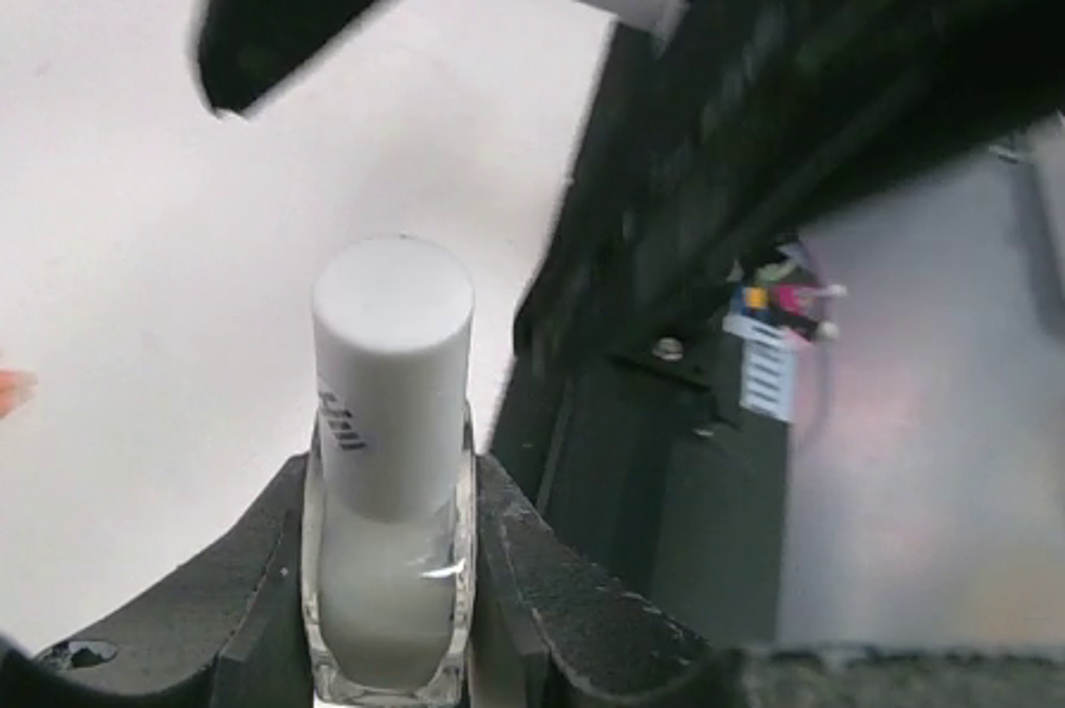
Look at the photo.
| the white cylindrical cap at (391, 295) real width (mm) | 15 |
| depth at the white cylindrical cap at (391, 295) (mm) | 92 |
